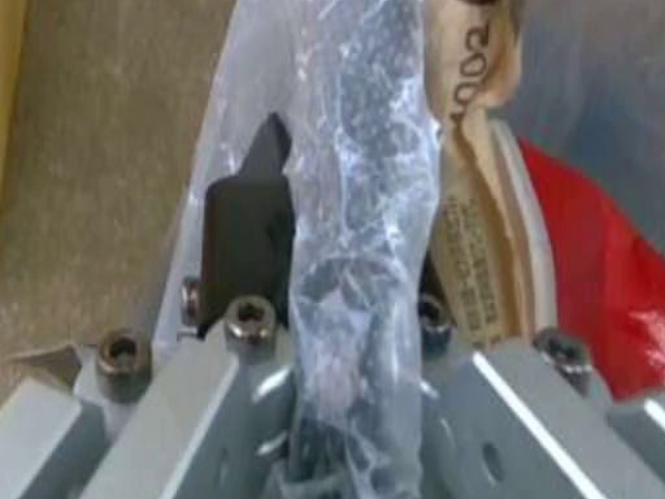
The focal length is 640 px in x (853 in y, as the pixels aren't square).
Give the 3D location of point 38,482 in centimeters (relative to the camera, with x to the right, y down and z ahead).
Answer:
(-3.6, 2.1, 7.5)

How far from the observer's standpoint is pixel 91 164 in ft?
1.544

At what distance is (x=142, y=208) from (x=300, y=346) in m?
0.404

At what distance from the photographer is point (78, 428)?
82 millimetres

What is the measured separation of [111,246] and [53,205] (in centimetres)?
4.8

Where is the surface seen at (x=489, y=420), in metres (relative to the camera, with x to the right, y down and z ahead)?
(0.021, 0.017, 0.093)

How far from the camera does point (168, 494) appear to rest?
0.237ft

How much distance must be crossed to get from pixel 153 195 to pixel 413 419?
0.418m

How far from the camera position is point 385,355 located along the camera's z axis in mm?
98

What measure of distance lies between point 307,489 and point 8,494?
4.3 centimetres

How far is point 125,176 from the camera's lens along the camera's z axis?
0.480 metres

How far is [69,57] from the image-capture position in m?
0.497

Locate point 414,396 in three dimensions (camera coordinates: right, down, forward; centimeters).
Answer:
(1.2, 1.6, 9.9)

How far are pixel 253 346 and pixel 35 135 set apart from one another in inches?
16.82

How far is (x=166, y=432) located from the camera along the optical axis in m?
0.080

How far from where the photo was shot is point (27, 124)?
46.0cm

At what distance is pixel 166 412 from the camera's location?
0.082m
